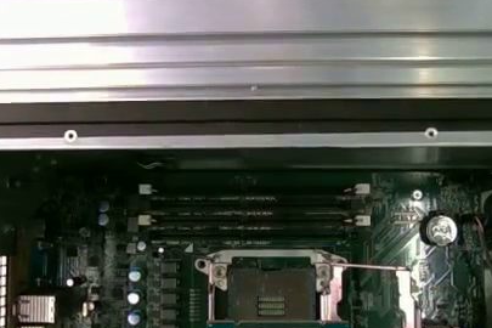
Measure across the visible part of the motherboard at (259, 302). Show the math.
Physical size ≈ 30.4 cm
Endpoints: (17, 296), (484, 309)
Apparent size = sqrt((484 - 17)^2 + (309 - 296)^2) = 467 px
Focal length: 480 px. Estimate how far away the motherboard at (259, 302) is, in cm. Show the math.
Depth = focal length * physical size / apparent size = 480 * 30.4 / 467 = 31.2 cm
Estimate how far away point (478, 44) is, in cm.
35.0
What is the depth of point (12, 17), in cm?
36.7
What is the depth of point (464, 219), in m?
0.324
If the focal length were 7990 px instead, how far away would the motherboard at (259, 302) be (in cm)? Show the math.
Depth = focal length * physical size / apparent size = 7990 * 30.4 / 467 = 520.1 cm
